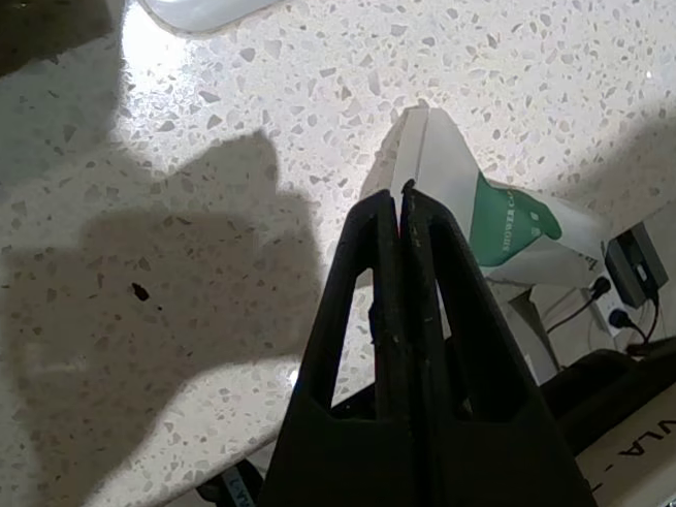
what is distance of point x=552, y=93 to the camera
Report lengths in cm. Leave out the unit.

23.0

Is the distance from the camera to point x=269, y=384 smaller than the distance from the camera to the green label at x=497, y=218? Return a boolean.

False

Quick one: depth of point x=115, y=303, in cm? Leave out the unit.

19.8

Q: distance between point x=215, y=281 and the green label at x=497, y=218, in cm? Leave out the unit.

8.7

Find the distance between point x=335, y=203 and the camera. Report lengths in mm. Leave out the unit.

214

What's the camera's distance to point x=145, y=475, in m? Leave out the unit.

0.217

